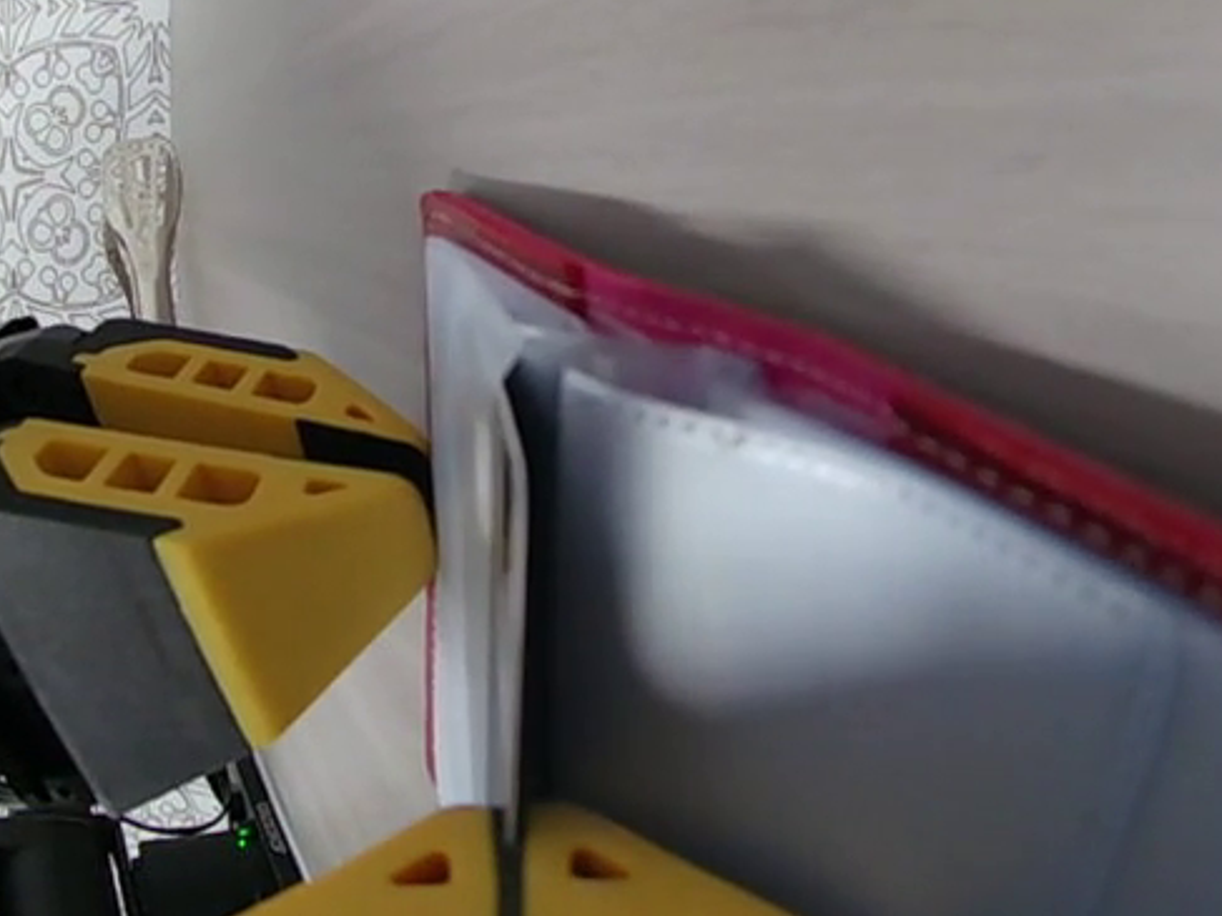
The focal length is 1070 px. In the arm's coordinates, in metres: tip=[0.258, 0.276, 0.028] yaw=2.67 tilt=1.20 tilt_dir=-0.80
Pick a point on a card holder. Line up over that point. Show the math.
Card holder: pixel (1210, 819)
Spot straight below the gripper: (642, 833)
Error right in the image ≈ 0.053 m
Error up in the image ≈ 0.030 m
Image right, in the arm's axes = (cos(yaw), sin(yaw)) = (cos(2.67), sin(2.67)) = (-0.891, 0.454)
Image up, in the arm's axes = (-sin(yaw), cos(yaw)) = (-0.454, -0.891)
Move = error right × image right + error up × image up = 0.053 × (-0.891, 0.454) + 0.030 × (-0.454, -0.891) = (-0.061, -0.003) m
Target = tip + move = (0.258, 0.276) + (-0.061, -0.003) = (0.197, 0.273) m
Length of the move = √((-0.061)² + (-0.003)²) = 0.061 m
Lined up before moving (within 0.02 m)? 0.061 ≥ 0.02, so no
